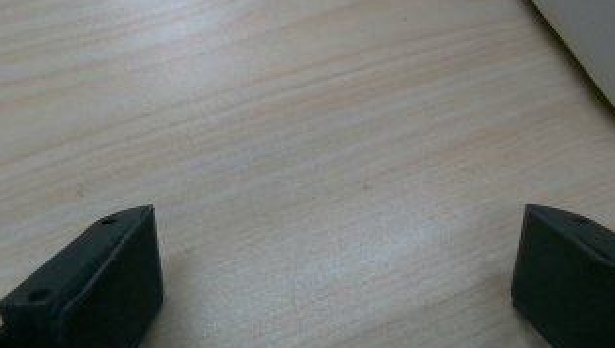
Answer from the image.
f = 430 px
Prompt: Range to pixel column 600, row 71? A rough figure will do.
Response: Around 13 cm.

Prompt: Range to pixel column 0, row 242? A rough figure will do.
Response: Around 11 cm.

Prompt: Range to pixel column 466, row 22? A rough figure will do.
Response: Around 15 cm.

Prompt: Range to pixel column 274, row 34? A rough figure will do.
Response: Around 15 cm.

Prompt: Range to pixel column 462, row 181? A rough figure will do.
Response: Around 12 cm.

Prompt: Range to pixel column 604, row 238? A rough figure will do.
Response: Around 7 cm.

